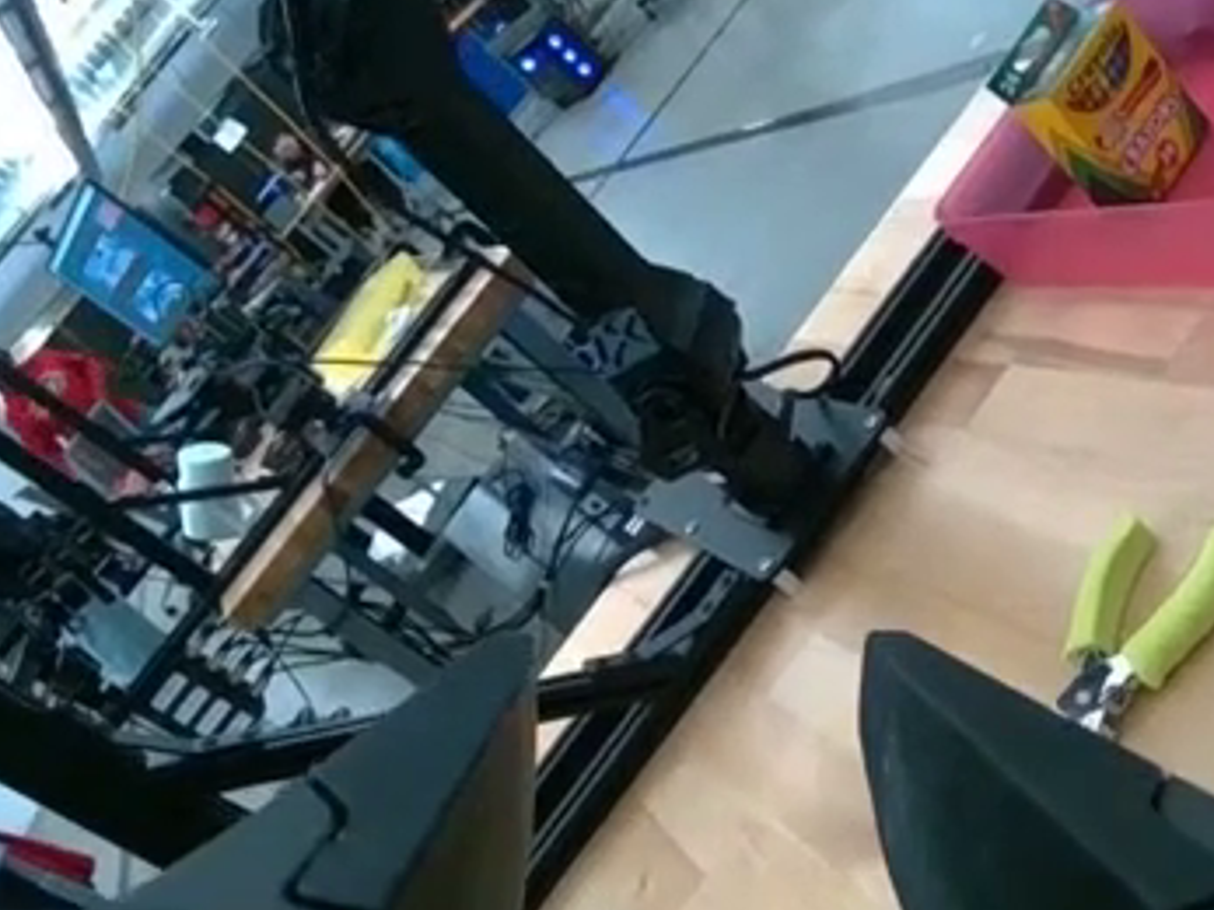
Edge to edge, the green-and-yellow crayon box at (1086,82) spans 7 centimeters.
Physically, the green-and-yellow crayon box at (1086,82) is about 12 centimeters in length.
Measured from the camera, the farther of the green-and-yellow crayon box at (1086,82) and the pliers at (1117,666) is the green-and-yellow crayon box.
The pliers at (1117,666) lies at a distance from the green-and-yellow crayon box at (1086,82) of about 33 centimeters.
